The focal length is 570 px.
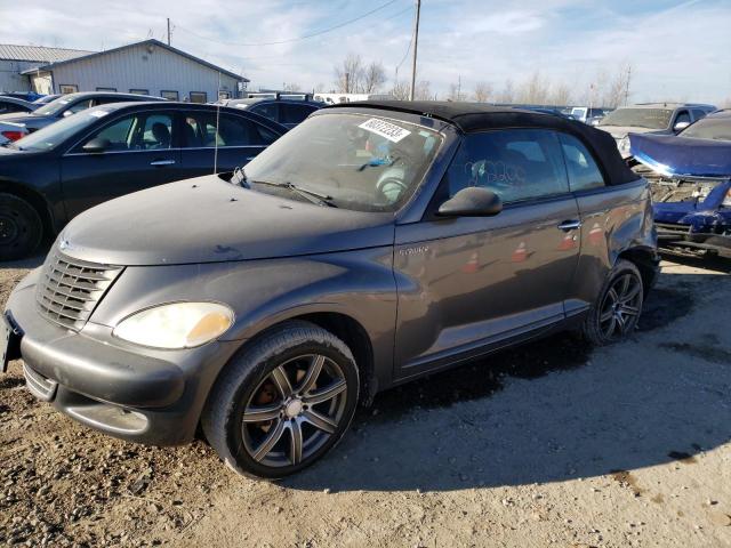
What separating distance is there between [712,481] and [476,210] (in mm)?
1791

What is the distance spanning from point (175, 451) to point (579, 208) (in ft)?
9.47

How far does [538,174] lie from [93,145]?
4714mm

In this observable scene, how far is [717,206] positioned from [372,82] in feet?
234

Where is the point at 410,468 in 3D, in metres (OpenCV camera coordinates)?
(0.22, 0.96, 2.79)

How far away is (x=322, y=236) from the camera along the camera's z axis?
8.79ft

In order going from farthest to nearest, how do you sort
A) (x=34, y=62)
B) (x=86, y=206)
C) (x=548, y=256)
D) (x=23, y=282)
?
(x=34, y=62), (x=86, y=206), (x=548, y=256), (x=23, y=282)

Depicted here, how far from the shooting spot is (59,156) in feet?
19.4

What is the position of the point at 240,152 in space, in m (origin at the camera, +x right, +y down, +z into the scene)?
(-1.55, -1.51, 7.03)

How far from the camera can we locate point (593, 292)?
13.3ft

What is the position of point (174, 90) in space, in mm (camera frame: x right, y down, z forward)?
(-12733, -12201, 37719)

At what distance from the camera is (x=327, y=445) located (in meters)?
2.77

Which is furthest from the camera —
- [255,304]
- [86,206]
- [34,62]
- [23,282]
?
[34,62]

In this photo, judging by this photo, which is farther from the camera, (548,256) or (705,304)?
(705,304)

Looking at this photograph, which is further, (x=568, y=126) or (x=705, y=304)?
(x=705, y=304)

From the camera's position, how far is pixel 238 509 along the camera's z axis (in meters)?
2.45

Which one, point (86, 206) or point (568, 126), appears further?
point (86, 206)

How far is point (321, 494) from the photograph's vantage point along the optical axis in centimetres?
259

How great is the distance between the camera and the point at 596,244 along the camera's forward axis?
157 inches

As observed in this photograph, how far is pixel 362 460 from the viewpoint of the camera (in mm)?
2836

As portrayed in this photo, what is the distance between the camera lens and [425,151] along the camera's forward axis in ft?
10.3

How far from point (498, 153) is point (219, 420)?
2.23 meters

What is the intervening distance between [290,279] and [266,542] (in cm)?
108
